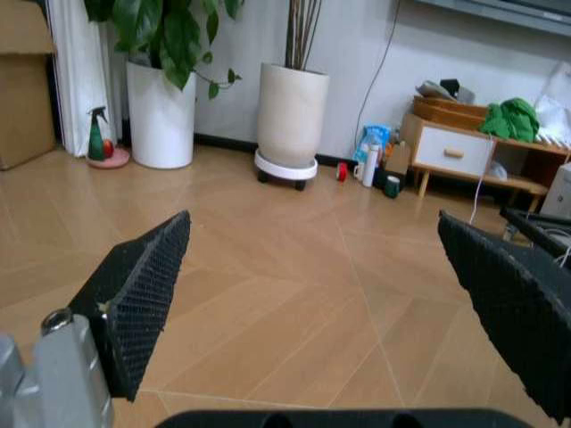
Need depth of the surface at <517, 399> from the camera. Approx. 0.82 m.
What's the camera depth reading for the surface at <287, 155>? Approx. 1.64 m.
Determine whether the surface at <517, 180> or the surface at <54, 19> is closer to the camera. The surface at <54, 19>.
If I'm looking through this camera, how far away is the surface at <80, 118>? Approx. 1.56 m.
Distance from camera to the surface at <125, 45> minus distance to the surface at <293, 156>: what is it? Approx. -0.37 m.
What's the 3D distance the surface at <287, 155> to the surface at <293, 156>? Approx. 0.04 m.
